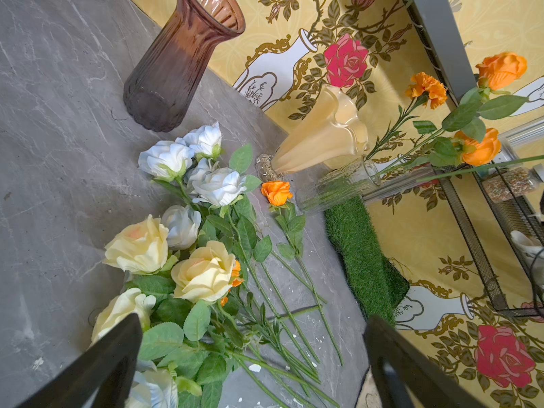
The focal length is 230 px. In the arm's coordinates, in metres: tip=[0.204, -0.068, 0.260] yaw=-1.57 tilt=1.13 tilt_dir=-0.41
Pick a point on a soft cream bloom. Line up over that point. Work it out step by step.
Soft cream bloom: at (137, 250)
Where the gripper would land: (107, 331)
Error right in the picture ~ -0.008 m, ignoring height (the point only appears right of the landing spot because of the viewpoint)
Error up in the picture ~ 0.071 m
Picture right, in the arm's axes = (cos(yaw), sin(yaw)) = (cos(-1.57), sin(-1.57)) = (0.001, -1.000)
Picture up, in the arm's axes = (-sin(yaw), cos(yaw)) = (1.000, 0.001)
Move = error right * picture right + error up * picture up = -0.008 * (0.001, -1.000) + 0.071 * (1.000, 0.001) = (0.071, 0.008) m
Goal = tip + move = (0.204, -0.068) + (0.071, 0.008) = (0.275, -0.060) m
Length of the move = sqrt(0.071**2 + 0.008**2) = 0.071 m
Already lined up (within 0.02 m)? 0.071 >= 0.02, so no
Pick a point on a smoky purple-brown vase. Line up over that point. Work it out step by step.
Smoky purple-brown vase: at (203, 23)
Where the gripper would land: (107, 331)
Error right in the picture ~ -0.021 m, ignoring height (the point only appears right of the landing spot because of the viewpoint)
Error up in the picture ~ 0.297 m
Picture right, in the arm's axes = (cos(yaw), sin(yaw)) = (cos(-1.57), sin(-1.57)) = (0.001, -1.000)
Picture up, in the arm's axes = (-sin(yaw), cos(yaw)) = (1.000, 0.001)
Move = error right * picture right + error up * picture up = -0.021 * (0.001, -1.000) + 0.297 * (1.000, 0.001) = (0.297, 0.021) m
Goal = tip + move = (0.204, -0.068) + (0.297, 0.021) = (0.501, -0.047) m
Length of the move = sqrt(0.297**2 + 0.021**2) = 0.298 m
Already lined up (within 0.02 m)? 0.298 >= 0.02, so no
